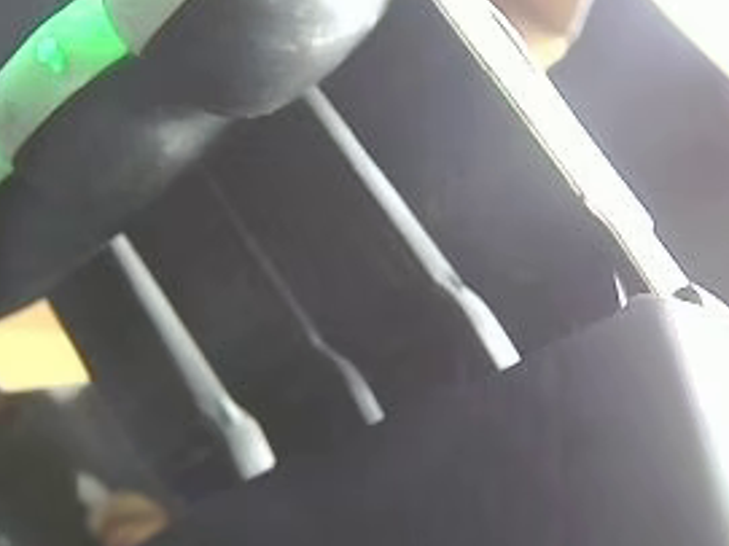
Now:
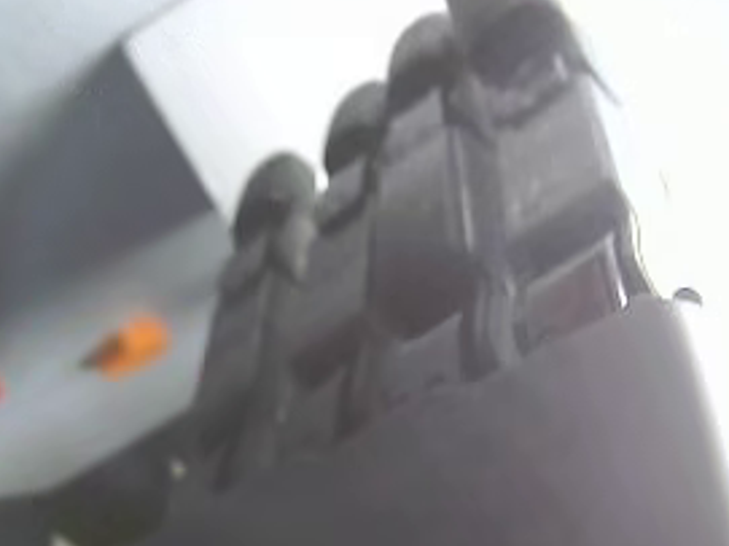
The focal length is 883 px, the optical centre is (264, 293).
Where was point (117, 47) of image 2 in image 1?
out of view
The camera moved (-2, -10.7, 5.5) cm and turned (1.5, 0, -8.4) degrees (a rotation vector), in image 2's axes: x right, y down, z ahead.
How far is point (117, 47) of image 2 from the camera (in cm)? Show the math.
Match in image 1: out of view, so can't triangulate
Depth: about 26.8 cm
